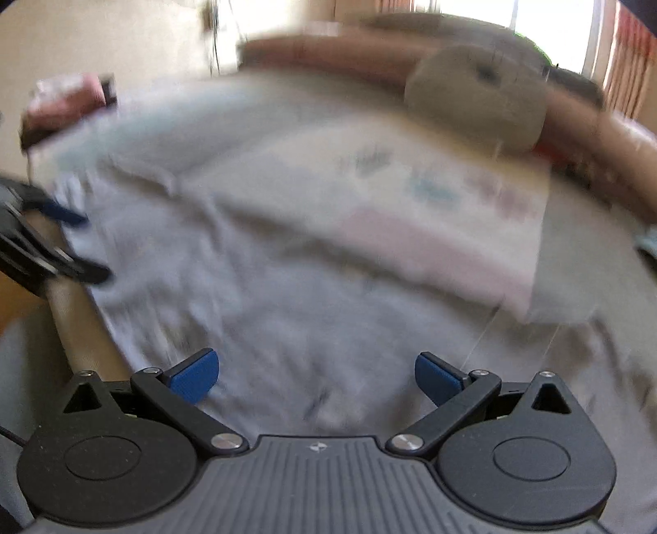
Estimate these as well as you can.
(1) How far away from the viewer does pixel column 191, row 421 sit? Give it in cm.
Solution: 6.2
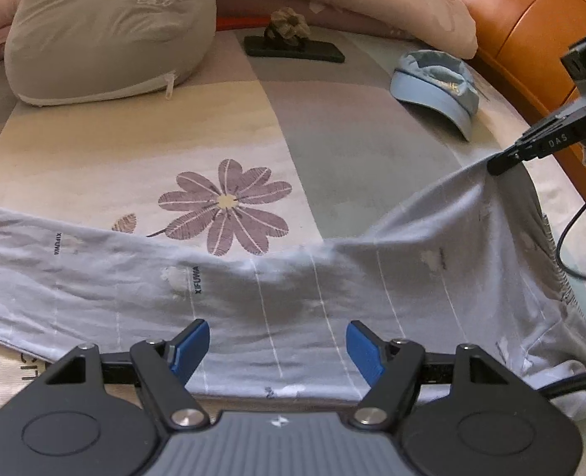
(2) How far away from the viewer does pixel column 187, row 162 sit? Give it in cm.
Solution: 26.7
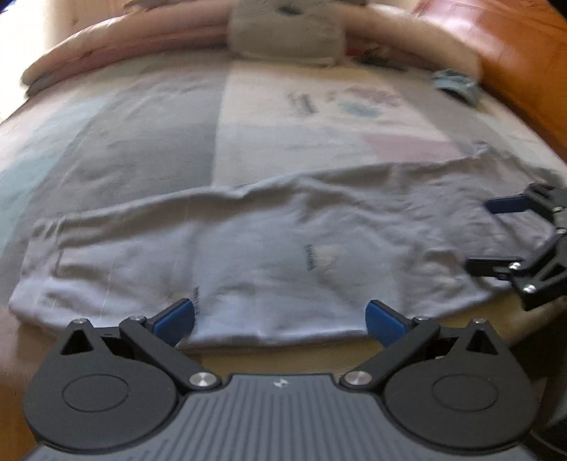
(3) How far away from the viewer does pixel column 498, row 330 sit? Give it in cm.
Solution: 14.7
